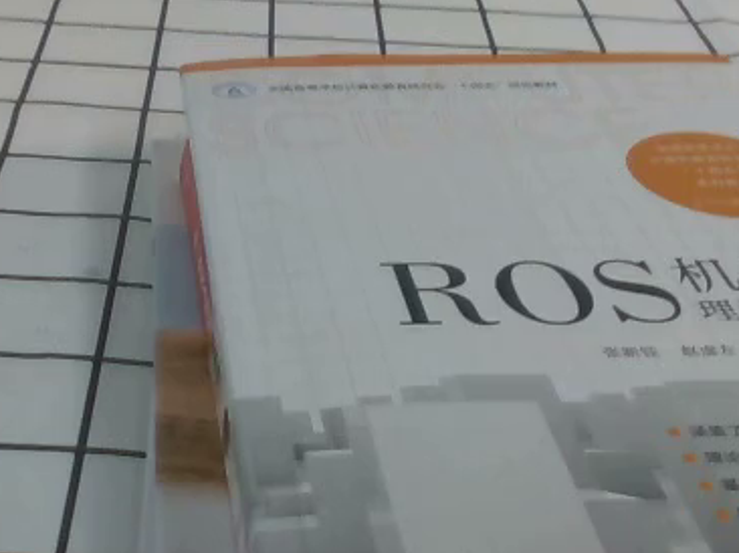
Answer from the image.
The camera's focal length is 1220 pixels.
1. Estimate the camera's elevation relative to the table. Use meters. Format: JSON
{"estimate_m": 0.219}
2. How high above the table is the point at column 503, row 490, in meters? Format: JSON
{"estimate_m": 0.049}
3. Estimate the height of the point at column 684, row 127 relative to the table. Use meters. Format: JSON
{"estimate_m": 0.047}
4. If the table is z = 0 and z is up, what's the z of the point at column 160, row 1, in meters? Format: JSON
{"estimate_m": 0.000}
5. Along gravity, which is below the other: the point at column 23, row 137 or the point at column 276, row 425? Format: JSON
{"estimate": "point at column 23, row 137"}
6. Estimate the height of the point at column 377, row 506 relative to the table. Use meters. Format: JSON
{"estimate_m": 0.049}
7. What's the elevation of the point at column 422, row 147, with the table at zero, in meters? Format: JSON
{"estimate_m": 0.047}
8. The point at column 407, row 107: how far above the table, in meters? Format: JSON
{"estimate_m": 0.047}
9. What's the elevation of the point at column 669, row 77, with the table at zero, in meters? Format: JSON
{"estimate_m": 0.046}
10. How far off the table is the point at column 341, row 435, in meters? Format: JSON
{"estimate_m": 0.049}
